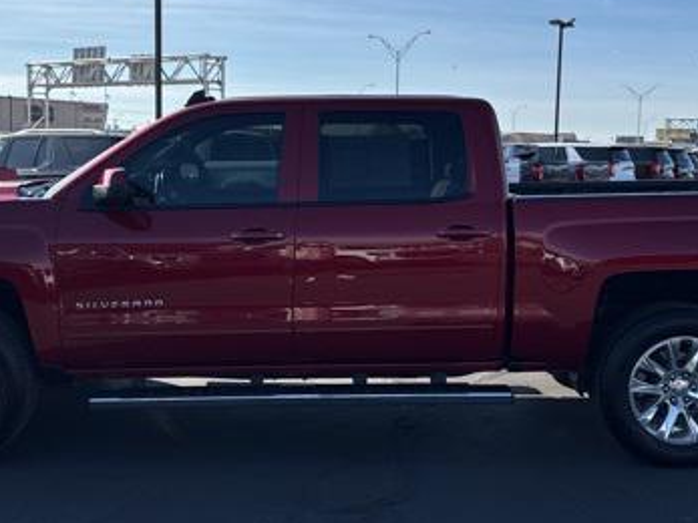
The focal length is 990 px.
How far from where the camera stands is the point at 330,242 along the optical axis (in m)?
5.25

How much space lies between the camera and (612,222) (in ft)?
17.5

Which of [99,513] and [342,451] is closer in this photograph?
[99,513]

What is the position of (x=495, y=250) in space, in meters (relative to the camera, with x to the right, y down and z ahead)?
(0.79, -0.06, 5.31)

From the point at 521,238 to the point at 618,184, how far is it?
5.97ft

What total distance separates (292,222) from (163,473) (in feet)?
4.96

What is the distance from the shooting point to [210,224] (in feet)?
17.2

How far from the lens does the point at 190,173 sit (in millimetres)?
5378

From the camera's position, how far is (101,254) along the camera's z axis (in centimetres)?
523

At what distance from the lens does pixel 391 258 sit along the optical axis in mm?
5264

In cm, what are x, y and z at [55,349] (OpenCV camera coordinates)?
(-157, 47, 531)

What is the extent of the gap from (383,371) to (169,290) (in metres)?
1.25

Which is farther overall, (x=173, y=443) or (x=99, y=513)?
(x=173, y=443)

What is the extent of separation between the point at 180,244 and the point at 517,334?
1.89m

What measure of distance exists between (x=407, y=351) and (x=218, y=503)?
4.24 ft

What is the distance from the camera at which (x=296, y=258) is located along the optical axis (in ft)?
17.2

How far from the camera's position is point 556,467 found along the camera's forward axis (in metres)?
5.51

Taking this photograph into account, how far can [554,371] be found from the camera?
5.75 meters

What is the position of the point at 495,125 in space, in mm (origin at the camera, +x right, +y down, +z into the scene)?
(813, -752, 5441)

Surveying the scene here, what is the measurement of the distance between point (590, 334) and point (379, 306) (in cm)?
122
